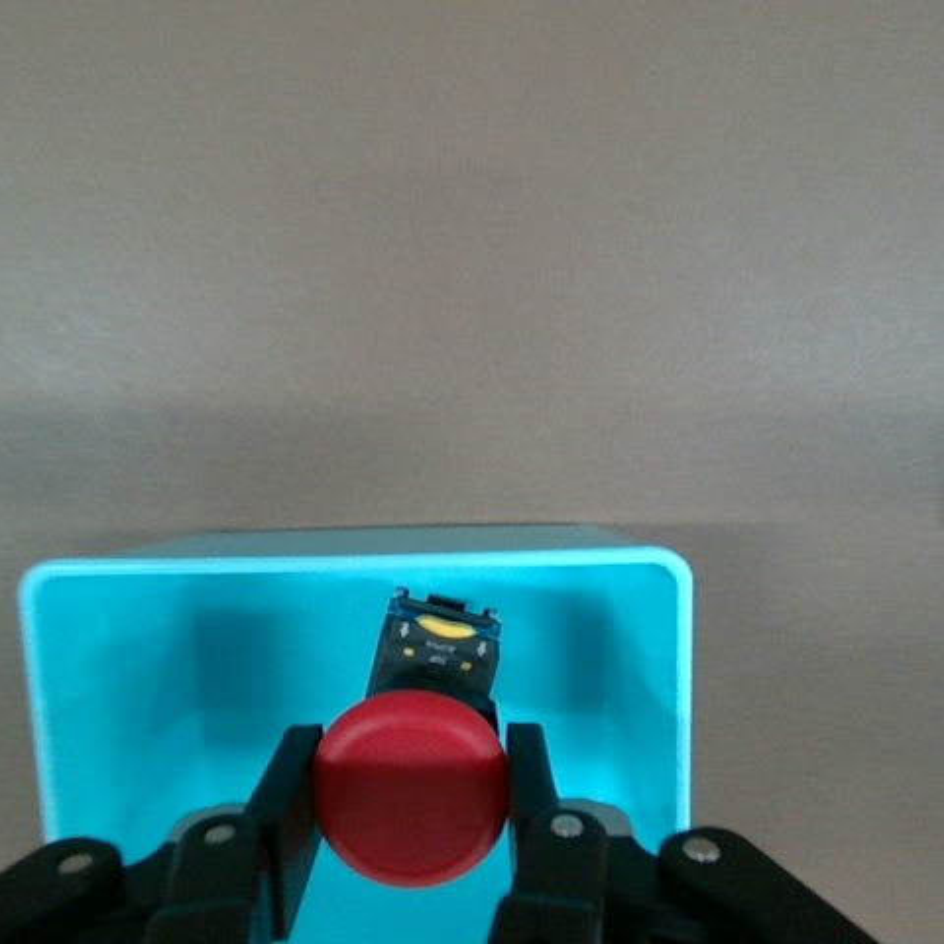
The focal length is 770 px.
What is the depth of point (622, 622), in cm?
20.9
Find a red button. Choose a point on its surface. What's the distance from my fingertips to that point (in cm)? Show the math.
Where the fingertips would meet: pixel (414, 768), depth ≈ 16.4 cm
Red button: pixel (410, 766), depth ≈ 14.1 cm
Ahead = object depth − fingertip depth = 14.1 − 16.4 = -2.3 cm
Right of the fingertips ≈ 0.1 cm
Down from the fingertips ≈ -0.9 cm
Total distance = √(ahead² + right² + down²) = √((-2.3)² + 0.1² + (-0.9)²) = 2.5 cm
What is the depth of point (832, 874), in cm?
23.8
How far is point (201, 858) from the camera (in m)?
0.110
